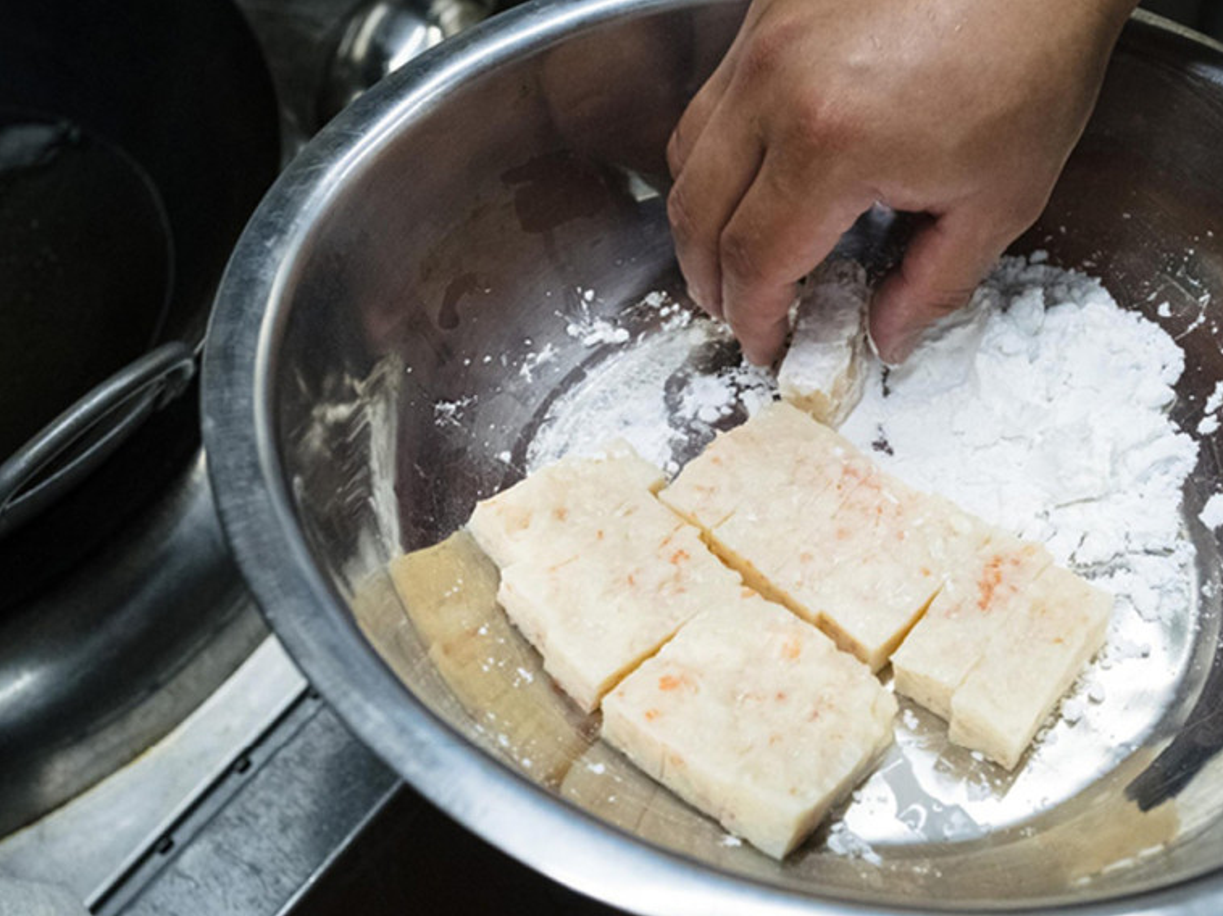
Actual length of the rectangular food piece @ (828, 531), please.
A: 34.9 centimetres B: 73.7 centimetres C: 16.5 centimetres D: 7.8 centimetres
-> D
the rectangular food piece @ (828, 531), width
A: 2.4 centimetres B: 1.2 centimetres C: 4.9 centimetres
-> C
Tell me the distance from the viewpoint to the rectangular food piece @ (828, 531).
A: 36.4 centimetres B: 57.7 centimetres
-> B
